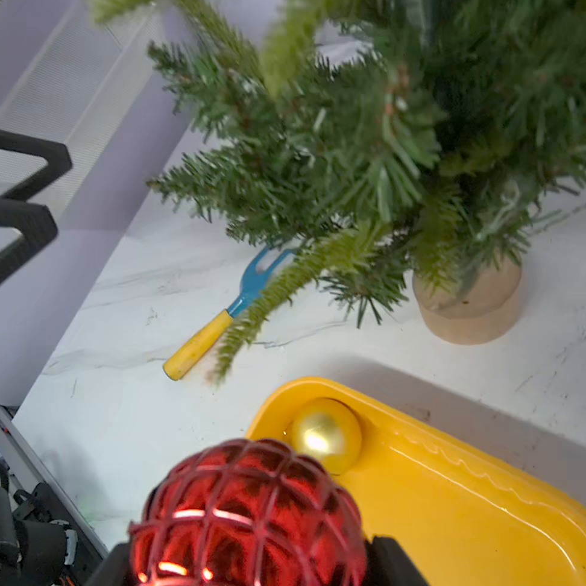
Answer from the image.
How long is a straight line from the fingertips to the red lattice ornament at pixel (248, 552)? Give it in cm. roughly 2.8 centimetres
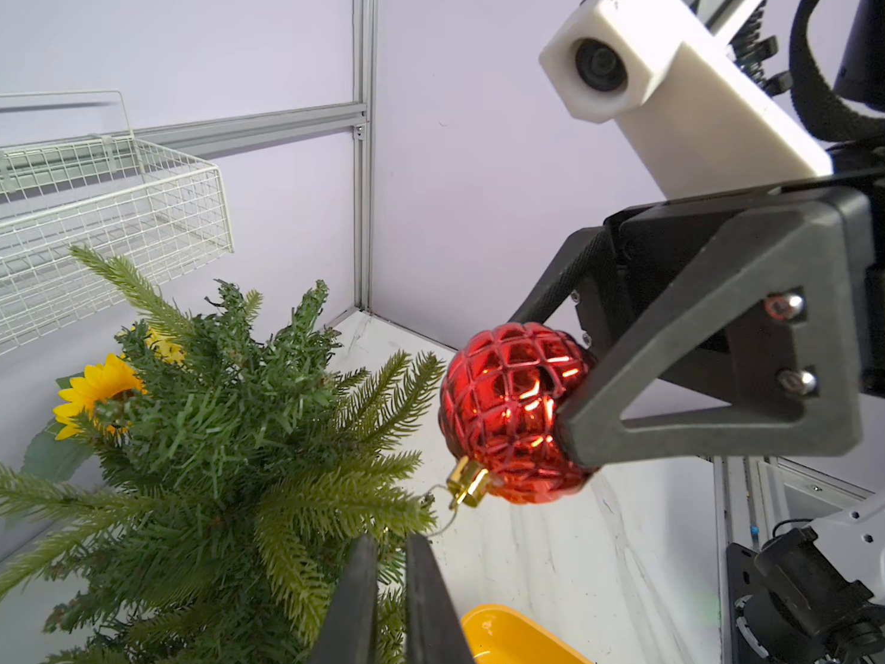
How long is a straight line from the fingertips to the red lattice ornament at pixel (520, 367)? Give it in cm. roughly 6.2 centimetres
